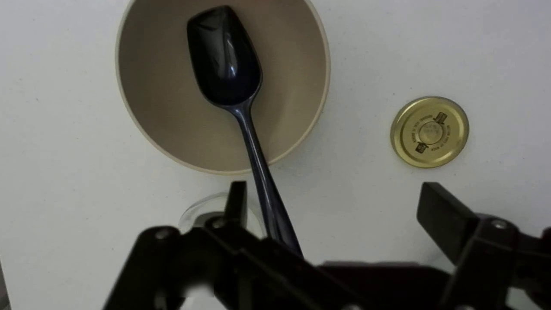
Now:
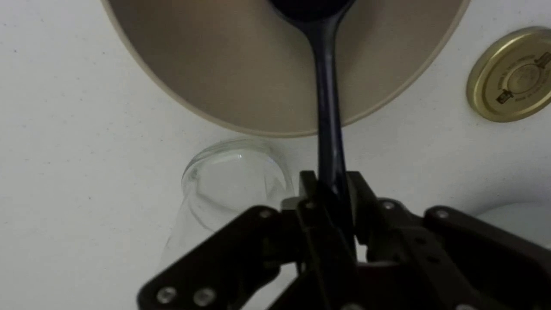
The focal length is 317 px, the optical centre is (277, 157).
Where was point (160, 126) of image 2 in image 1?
[165, 186]
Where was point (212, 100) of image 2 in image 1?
[187, 153]
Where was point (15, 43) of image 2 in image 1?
[77, 133]
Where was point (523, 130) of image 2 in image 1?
[453, 175]
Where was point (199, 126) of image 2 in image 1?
[192, 184]
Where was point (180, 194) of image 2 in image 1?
hidden
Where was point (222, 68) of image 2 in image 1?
[198, 135]
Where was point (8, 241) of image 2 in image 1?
[46, 290]
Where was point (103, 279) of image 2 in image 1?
out of view
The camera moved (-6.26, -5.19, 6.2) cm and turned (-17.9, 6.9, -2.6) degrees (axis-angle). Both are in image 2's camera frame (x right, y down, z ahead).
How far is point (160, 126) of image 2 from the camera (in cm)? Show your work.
Match in image 1: (165, 186)
Lens distortion: small
With the camera's turn undone = (165, 186) rotated by (17.9, -6.9, 2.6) degrees = (117, 78)
Shift in y = 78 - 126 = -48 px
Pixels from centre = 78 - 157 = -79 px
Depth = (focal length * move down - pixels from centre * move ahead) / shift = (317 * (-5.19) - (-79) * 6.2) / (-48) = (-1645.23 - (-489.8)) / (-48) = -1155.43 / (-48) = 24.1 cm
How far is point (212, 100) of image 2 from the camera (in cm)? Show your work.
Match in image 1: (187, 153)
Lens distortion: small
With the camera's turn undone = (187, 153) rotated by (17.9, -6.9, 2.6) degrees = (140, 42)
Shift in x = 140 - 212 = -72 px
Pixels from centre = 140 - 277 = -137 px
Depth = (focal length * move right - pixels from centre * move ahead) / shift = (317 * (-6.26) - (-137) * 6.2) / (-72) = (-1984.42 - (-849.4)) / (-72) = -1135.02 / (-72) = 15.8 cm
